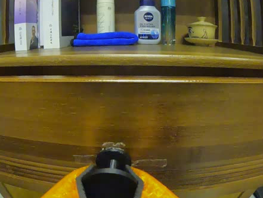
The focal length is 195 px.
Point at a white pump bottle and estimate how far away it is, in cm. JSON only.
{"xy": [104, 6], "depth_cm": 41.8}
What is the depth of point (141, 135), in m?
0.138
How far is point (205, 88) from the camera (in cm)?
12.5
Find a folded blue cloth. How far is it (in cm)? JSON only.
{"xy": [104, 36], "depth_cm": 38.9}
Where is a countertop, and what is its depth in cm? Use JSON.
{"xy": [128, 59], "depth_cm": 22.0}
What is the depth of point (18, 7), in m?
0.333
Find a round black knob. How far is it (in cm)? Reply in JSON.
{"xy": [112, 178], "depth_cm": 10.7}
